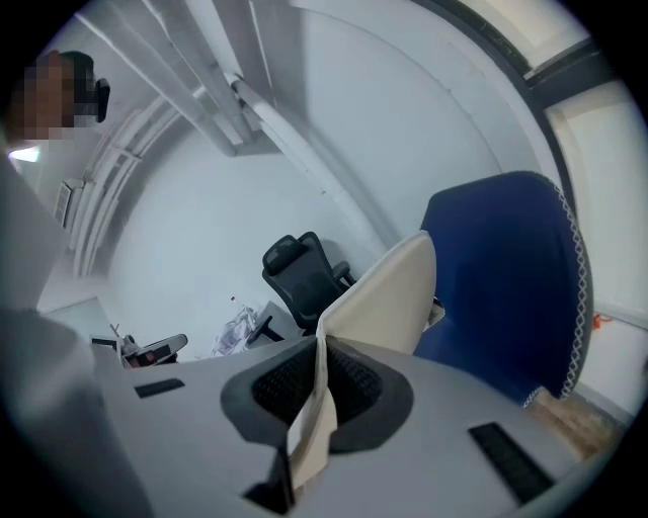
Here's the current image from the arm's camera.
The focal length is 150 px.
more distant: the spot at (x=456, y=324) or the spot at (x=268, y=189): the spot at (x=268, y=189)
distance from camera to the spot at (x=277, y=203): 1092 millimetres
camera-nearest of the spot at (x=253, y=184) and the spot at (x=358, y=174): the spot at (x=358, y=174)
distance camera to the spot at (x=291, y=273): 1049 millimetres
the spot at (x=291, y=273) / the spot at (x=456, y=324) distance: 941 millimetres
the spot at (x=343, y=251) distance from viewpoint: 1158 millimetres
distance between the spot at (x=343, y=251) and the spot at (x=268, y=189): 751 millimetres
